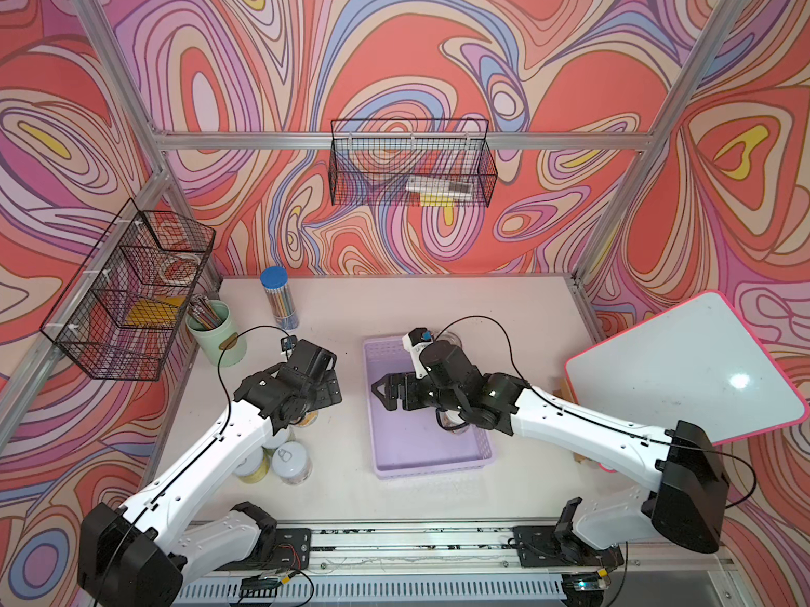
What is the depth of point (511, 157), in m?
0.97
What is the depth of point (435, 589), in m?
0.71
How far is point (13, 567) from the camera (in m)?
0.58
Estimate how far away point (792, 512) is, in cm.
62.5
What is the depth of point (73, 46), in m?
0.70
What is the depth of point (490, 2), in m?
0.74
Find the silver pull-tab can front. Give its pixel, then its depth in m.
(291, 462), 0.810 m
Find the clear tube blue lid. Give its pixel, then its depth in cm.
(274, 281), 92.9 cm
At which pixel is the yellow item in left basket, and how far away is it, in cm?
(157, 311), 72.7 cm
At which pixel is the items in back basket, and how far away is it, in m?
(434, 191), 0.922 m
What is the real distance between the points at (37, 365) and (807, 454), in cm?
121.1
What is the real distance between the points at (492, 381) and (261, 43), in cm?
80.5
